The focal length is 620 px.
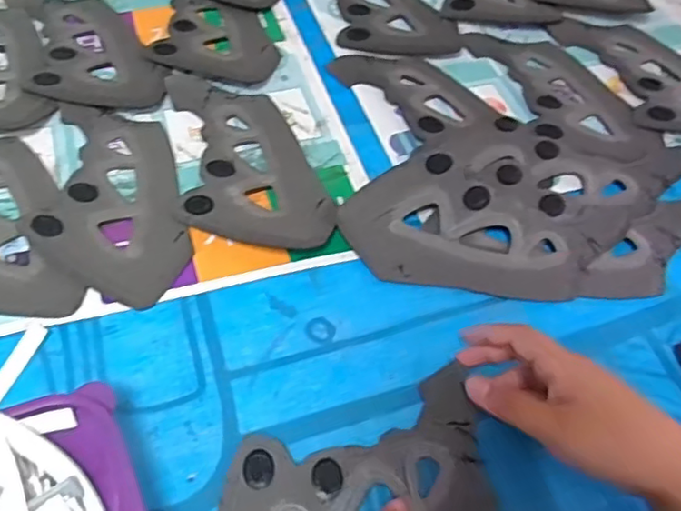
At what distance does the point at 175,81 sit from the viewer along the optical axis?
0.565 metres

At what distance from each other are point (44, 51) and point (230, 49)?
0.179 meters

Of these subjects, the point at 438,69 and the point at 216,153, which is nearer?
the point at 216,153

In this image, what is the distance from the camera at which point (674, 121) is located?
0.624 meters

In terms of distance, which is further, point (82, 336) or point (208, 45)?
point (208, 45)

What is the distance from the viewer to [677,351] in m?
0.486

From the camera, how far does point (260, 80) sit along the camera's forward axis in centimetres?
59.2

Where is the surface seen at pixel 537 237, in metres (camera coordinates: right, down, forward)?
(0.153, -0.014, 0.509)

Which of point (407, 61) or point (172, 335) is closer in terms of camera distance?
point (172, 335)

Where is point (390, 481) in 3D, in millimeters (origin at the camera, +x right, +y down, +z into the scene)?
(30, 140, 390)

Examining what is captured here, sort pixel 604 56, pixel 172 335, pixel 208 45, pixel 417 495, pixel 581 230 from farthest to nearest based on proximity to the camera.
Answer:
pixel 604 56 > pixel 208 45 > pixel 581 230 > pixel 172 335 > pixel 417 495

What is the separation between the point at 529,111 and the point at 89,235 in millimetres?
418

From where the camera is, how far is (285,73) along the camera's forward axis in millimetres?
598

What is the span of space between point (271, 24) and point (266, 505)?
479 mm

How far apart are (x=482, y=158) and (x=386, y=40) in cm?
18.0

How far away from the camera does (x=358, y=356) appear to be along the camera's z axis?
0.444m

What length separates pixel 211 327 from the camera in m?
0.439

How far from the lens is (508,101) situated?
62.0 cm

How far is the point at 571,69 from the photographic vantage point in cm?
66.4

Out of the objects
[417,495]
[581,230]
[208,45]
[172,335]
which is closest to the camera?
[417,495]

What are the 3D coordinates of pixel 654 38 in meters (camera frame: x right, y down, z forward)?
(0.334, -0.234, 0.710)

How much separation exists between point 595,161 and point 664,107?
0.420 ft

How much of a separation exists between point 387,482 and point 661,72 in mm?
527
